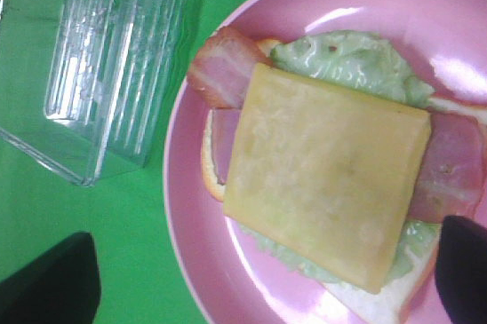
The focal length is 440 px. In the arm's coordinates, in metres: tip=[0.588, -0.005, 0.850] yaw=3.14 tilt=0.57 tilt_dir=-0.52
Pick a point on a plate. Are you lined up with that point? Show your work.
Plate: pixel (467, 39)
Going straight down, the gripper lands at: (348, 197)
Error right in the picture ≈ 0.042 m
Error up in the picture ≈ 0.068 m
Picture right, in the arm's axes = (cos(yaw), sin(yaw)) = (cos(3.14), sin(3.14)) = (-1.000, 0.002)
Picture up, in the arm's axes = (-sin(yaw), cos(yaw)) = (-0.002, -1.000)
Move = error right × picture right + error up × picture up = 0.042 × (-1.000, 0.002) + 0.068 × (-0.002, -1.000) = (-0.042, -0.068) m
Target = tip + move = (0.588, -0.005) + (-0.042, -0.068) = (0.546, -0.073) m
Length of the move = √((-0.042)² + (-0.068)²) = 0.080 m
Lined up (within 0.02 m)? 0.080 ≥ 0.02, so no
